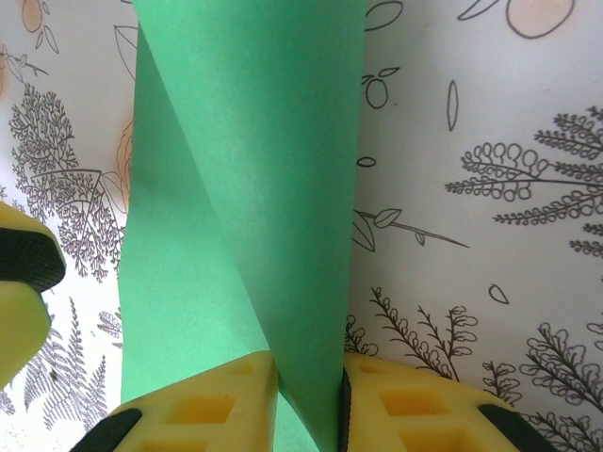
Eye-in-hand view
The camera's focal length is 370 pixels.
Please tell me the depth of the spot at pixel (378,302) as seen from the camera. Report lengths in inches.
3.2 inches
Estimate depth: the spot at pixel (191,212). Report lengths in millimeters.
102 millimeters
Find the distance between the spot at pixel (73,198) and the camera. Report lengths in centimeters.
13.6 centimeters
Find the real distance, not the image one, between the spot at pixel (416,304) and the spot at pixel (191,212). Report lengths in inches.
2.5 inches
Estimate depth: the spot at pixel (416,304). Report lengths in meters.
0.077 meters
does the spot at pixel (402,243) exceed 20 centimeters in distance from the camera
no
